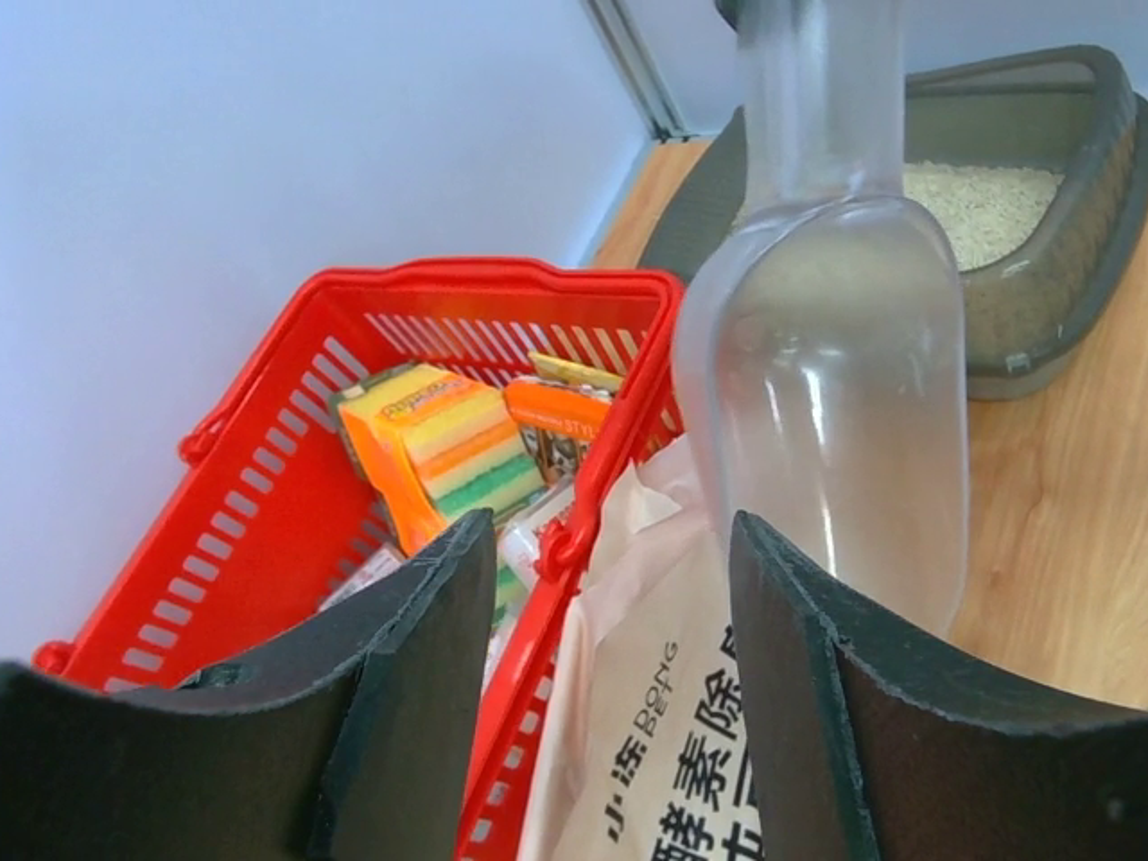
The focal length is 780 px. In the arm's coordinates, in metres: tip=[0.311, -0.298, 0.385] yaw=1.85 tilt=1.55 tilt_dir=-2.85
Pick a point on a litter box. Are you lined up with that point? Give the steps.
Litter box: pixel (1084, 235)
Going straight down, the gripper lands at: (947, 846)
Gap right in the image ≈ 0.168 m
Gap up in the image ≈ 0.295 m
Image right, in the arm's axes = (cos(yaw), sin(yaw)) = (cos(1.85), sin(1.85)) = (-0.276, 0.961)
Image up, in the arm's axes = (-sin(yaw), cos(yaw)) = (-0.961, -0.276)
Move = gap right × image right + gap up × image up = 0.168 × (-0.276, 0.961) + 0.295 × (-0.961, -0.276) = (-0.330, 0.080) m
New position = tip + move = (0.311, -0.298) + (-0.330, 0.080) = (-0.019, -0.218) m
Length of the move = √((-0.330)² + 0.080²) = 0.340 m
Lined up (within 0.02 m)? 0.340 ≥ 0.02, so no
